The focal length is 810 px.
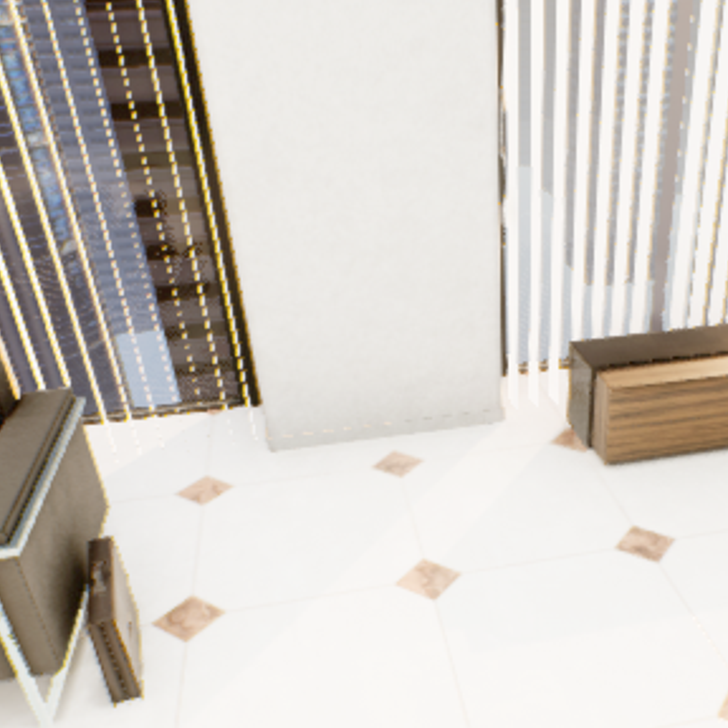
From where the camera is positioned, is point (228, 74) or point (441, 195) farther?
point (441, 195)

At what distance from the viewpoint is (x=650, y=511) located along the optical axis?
9.05 feet

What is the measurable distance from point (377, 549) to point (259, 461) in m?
0.83

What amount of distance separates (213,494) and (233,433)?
485 mm

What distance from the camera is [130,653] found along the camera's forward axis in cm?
219

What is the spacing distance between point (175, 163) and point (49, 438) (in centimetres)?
5884

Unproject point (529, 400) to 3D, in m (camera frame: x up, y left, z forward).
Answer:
(-0.18, -0.77, 3.65)

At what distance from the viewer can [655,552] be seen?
2.55 meters

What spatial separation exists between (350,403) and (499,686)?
1.54 meters

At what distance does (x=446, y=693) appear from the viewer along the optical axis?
2.10m

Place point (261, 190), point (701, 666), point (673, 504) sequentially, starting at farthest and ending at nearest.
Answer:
point (261, 190), point (673, 504), point (701, 666)

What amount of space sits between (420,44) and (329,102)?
0.37m

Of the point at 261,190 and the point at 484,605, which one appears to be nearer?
the point at 484,605

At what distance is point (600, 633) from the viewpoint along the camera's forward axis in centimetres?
224

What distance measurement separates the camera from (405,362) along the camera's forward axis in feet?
11.0

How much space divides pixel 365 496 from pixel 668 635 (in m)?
1.26

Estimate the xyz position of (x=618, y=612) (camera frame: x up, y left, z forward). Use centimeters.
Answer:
(-76, -78, 230)

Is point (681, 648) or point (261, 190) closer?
point (681, 648)

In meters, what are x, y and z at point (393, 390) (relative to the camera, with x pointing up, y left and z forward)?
(-0.13, -0.14, 3.40)

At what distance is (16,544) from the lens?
6.49 ft

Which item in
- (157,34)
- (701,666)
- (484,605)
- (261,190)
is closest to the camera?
(701,666)

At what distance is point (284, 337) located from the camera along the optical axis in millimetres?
3270

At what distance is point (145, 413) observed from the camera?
3.87 meters
